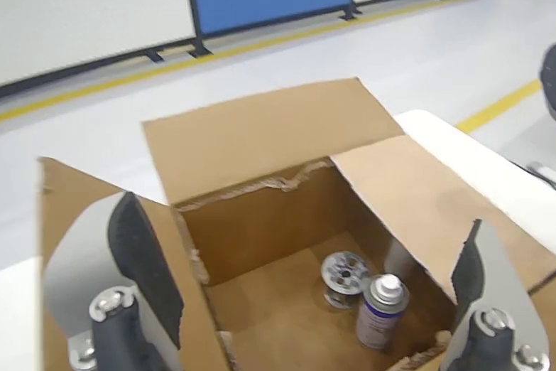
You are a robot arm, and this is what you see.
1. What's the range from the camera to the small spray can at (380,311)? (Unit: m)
0.331 m
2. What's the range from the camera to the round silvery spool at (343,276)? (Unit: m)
0.402 m
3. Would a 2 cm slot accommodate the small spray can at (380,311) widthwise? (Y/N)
N
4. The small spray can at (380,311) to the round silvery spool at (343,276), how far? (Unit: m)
0.079 m
